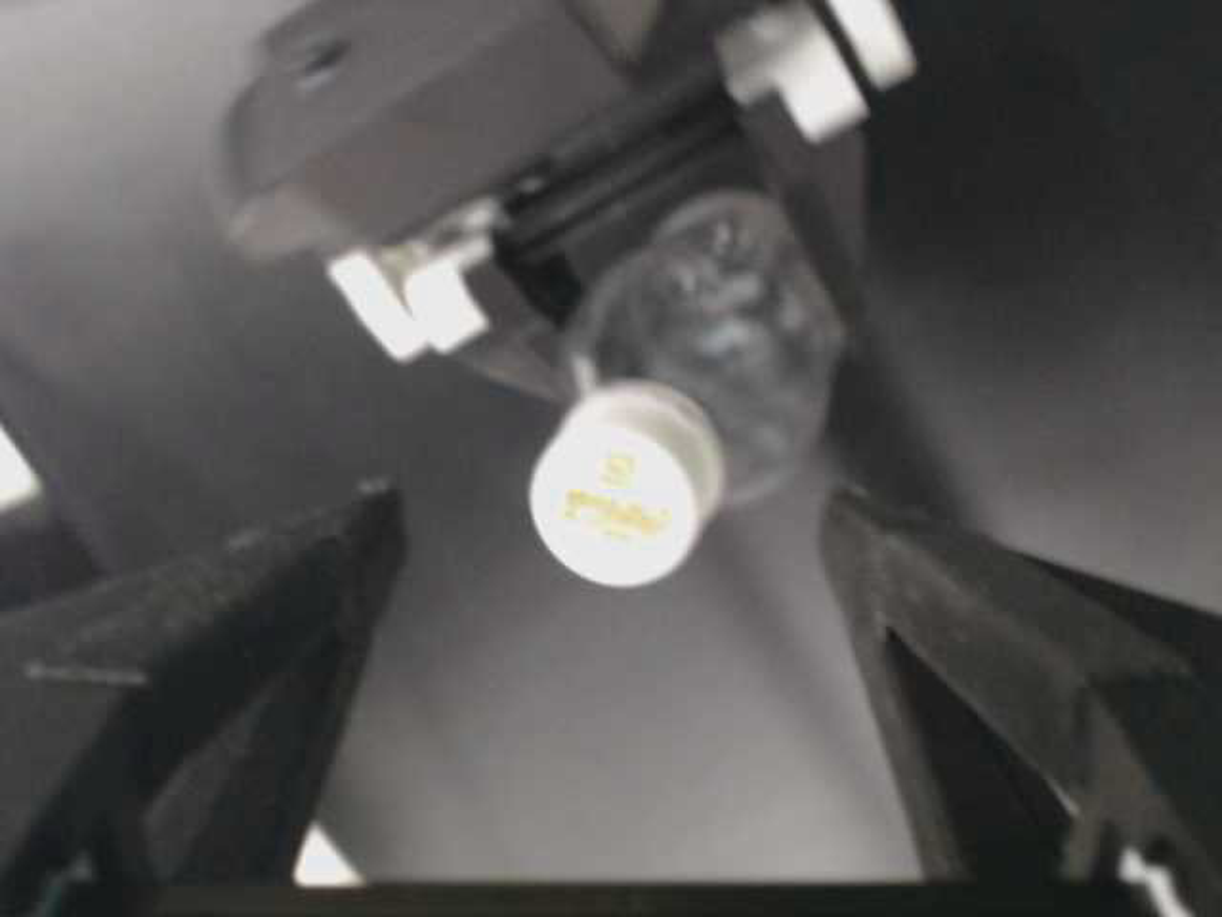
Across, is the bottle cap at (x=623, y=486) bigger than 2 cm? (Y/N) Y
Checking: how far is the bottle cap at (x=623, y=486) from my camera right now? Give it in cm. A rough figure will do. Approximately 21 cm.
